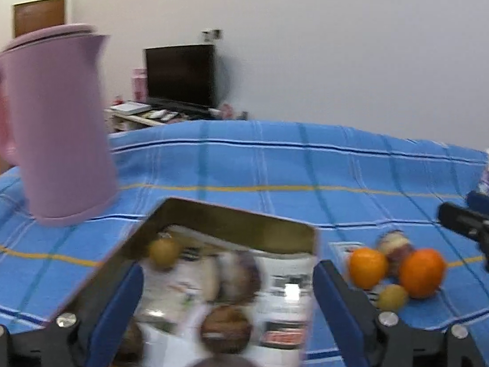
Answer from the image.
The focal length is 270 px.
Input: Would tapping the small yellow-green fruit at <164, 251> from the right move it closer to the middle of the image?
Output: No
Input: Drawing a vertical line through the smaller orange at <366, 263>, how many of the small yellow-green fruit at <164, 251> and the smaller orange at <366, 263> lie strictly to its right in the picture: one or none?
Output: None
